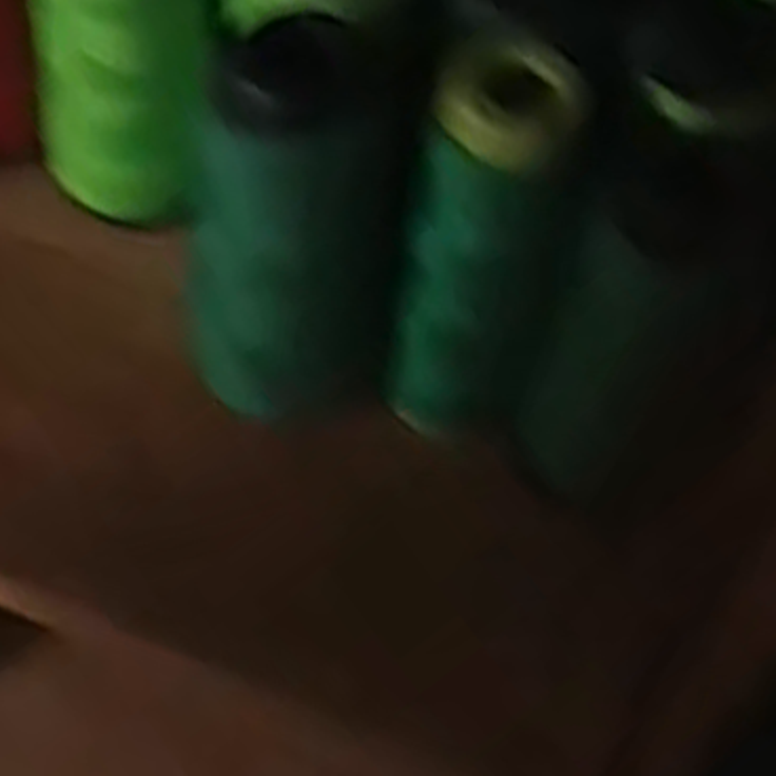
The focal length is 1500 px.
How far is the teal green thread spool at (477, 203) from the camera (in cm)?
39.0
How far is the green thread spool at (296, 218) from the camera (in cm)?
38.2
